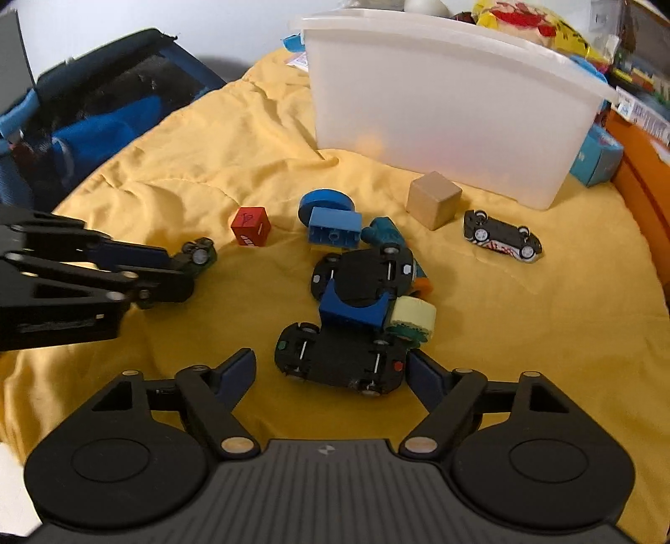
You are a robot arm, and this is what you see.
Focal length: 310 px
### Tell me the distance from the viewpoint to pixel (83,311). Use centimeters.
Maybe 8.9 cm.

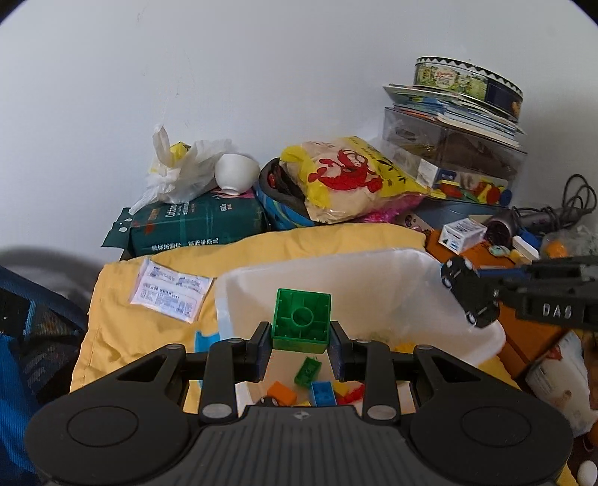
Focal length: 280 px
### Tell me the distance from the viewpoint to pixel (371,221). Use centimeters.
Maybe 55.3 cm.

